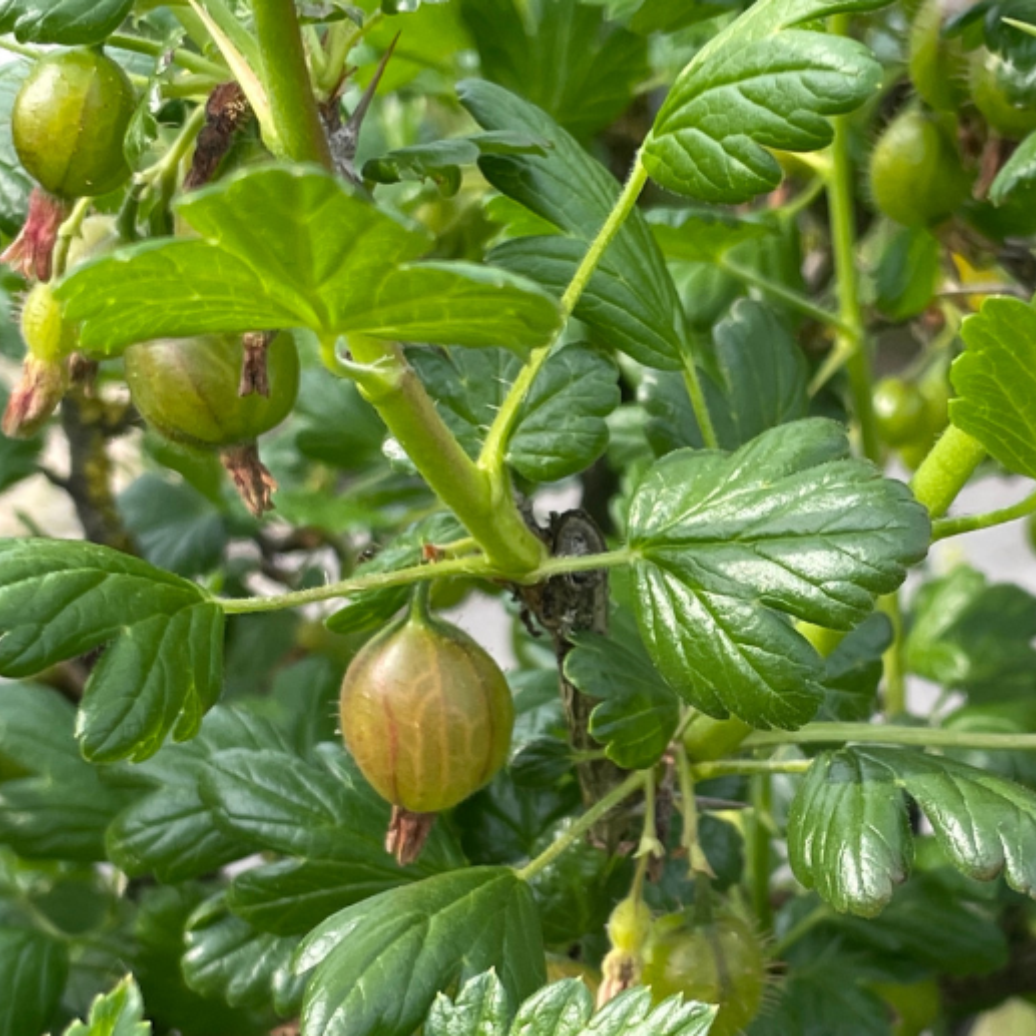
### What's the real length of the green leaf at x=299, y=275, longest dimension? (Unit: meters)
approximately 0.039 meters

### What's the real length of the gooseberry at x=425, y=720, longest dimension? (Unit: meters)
approximately 0.026 meters

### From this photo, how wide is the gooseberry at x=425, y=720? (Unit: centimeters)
approximately 1.7 centimeters

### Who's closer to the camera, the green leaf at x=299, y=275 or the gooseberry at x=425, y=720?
the green leaf

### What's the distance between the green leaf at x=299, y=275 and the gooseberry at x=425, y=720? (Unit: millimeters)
approximately 58 millimeters

